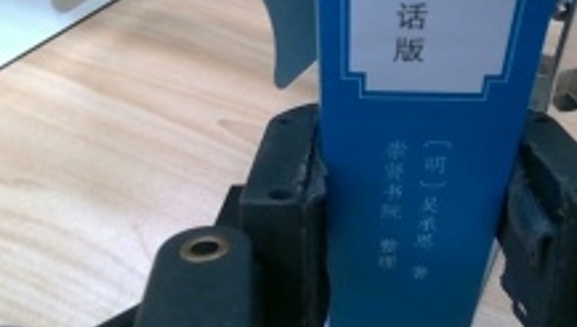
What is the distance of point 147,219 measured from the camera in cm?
22.0

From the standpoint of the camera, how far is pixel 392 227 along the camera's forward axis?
0.09 meters

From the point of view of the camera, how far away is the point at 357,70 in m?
0.07

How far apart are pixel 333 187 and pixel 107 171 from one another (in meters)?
0.17

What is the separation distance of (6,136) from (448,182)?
22.0cm

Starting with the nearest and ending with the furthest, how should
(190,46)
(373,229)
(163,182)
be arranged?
(373,229) < (163,182) < (190,46)

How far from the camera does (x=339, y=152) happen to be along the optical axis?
0.08 meters

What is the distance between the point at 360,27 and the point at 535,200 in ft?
0.12

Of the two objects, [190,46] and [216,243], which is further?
[190,46]

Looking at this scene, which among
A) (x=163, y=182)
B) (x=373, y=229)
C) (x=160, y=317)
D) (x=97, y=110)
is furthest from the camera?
(x=97, y=110)

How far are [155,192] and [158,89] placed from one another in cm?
6.5

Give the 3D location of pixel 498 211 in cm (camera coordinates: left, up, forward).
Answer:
(-3.1, -0.7, 8.4)

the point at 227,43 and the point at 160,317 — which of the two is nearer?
the point at 160,317

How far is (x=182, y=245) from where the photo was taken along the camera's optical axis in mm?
71

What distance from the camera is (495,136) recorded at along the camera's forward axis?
0.250ft

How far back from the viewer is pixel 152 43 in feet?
0.99

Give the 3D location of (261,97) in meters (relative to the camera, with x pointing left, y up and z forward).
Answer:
(0.012, 0.031, 0.268)

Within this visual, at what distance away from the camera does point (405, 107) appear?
75 mm

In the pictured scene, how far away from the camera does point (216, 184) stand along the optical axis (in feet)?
0.76

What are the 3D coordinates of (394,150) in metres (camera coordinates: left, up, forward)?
(-0.015, 0.002, 0.079)

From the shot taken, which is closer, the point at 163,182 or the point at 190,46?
the point at 163,182

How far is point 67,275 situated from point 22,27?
0.16m
